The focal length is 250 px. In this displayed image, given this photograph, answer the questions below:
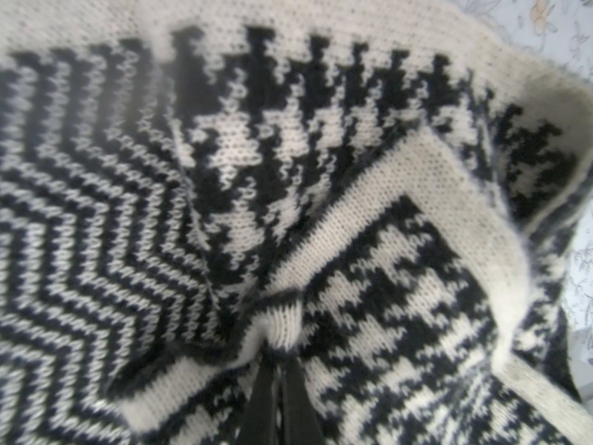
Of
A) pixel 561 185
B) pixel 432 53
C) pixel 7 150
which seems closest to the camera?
pixel 7 150

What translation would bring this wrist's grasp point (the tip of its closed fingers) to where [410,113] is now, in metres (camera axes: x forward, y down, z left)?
(0.003, -0.089, -0.050)

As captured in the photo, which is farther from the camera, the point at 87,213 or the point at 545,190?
the point at 545,190

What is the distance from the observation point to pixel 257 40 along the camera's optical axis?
7.1cm

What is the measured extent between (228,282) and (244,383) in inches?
1.39

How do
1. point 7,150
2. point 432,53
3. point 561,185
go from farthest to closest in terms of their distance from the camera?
point 561,185 → point 432,53 → point 7,150

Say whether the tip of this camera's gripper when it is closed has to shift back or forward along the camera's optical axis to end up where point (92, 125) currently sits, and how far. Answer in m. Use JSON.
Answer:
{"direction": "back", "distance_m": 0.019}

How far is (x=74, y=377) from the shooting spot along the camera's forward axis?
8.9 centimetres

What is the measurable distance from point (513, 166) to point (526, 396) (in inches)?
4.52

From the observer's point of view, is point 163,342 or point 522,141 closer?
point 163,342

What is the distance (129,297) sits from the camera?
92 mm

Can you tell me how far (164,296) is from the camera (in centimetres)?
9.7

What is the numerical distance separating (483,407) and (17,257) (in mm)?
216

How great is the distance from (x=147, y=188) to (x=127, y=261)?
0.027 m

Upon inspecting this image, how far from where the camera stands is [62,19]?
0.067 metres

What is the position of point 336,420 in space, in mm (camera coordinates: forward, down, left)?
(88, 64, -14)

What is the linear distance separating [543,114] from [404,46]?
3.11 inches

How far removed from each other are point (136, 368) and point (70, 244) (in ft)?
0.174

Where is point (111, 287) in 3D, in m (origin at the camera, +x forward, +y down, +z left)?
(0.088, 0.023, 0.070)

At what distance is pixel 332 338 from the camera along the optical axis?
9.3 centimetres

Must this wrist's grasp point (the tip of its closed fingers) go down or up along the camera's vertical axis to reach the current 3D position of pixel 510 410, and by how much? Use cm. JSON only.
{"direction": "down", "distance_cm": 4.4}

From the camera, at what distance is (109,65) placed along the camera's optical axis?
0.245ft

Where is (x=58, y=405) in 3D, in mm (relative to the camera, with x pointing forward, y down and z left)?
(88, 65, 91)

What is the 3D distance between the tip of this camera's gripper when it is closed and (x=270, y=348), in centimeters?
1.4

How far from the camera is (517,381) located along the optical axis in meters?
0.144

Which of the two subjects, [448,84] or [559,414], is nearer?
[448,84]

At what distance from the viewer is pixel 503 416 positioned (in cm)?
14.3
